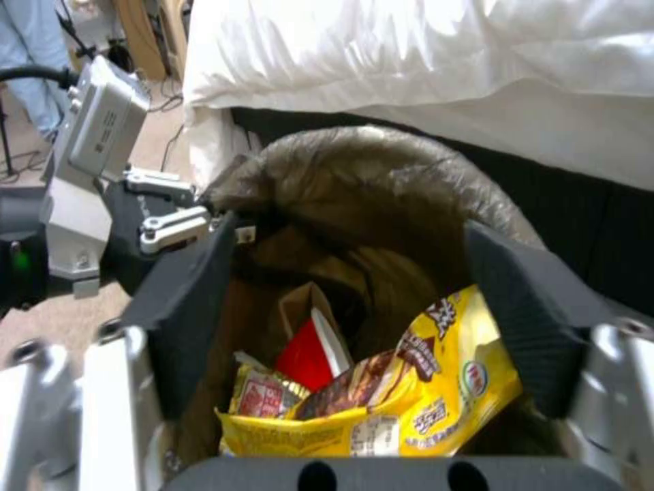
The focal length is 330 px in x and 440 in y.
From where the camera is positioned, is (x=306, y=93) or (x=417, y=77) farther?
(x=306, y=93)

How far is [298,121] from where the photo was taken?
0.800 metres

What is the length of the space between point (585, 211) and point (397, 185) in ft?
1.124

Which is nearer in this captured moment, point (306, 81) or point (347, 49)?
point (347, 49)

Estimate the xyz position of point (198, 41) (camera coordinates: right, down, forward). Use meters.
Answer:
(-0.343, -0.404, 0.860)

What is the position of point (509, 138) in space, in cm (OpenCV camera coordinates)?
(22.3, -10.3, 41.7)

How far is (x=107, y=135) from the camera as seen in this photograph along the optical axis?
0.183 metres

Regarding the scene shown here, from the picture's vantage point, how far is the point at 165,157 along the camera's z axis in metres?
1.498

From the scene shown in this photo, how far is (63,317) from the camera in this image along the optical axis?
0.918m

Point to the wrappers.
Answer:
[402, 402]

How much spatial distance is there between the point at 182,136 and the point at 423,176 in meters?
1.695

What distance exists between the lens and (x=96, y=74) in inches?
6.96

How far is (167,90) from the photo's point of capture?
221.1cm

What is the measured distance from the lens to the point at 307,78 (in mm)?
592

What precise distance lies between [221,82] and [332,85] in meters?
0.432

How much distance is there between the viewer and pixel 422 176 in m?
0.175

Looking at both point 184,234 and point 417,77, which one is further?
point 417,77

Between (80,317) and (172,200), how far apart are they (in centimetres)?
89.6
